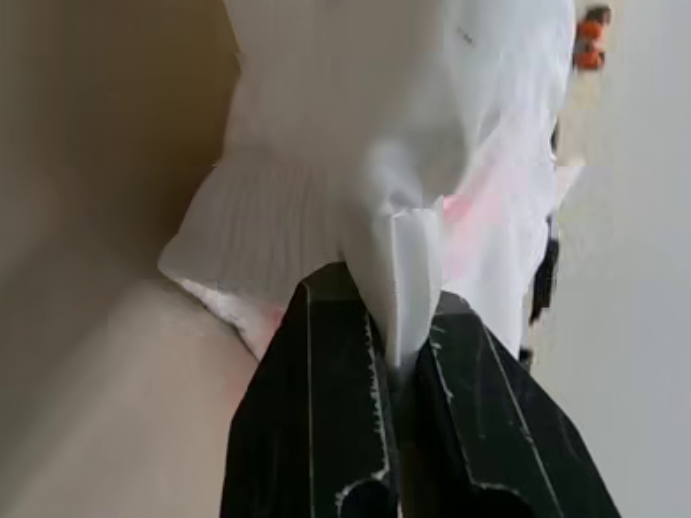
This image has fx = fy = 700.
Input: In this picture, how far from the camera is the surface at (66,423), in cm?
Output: About 12.8 centimetres.
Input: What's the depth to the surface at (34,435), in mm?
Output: About 122 millimetres.
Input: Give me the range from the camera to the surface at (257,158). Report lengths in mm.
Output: About 116 millimetres.
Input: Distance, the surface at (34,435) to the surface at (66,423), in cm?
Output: About 0.7 centimetres.
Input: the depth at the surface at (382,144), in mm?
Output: About 71 millimetres.
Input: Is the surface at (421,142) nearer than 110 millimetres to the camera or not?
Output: Yes.
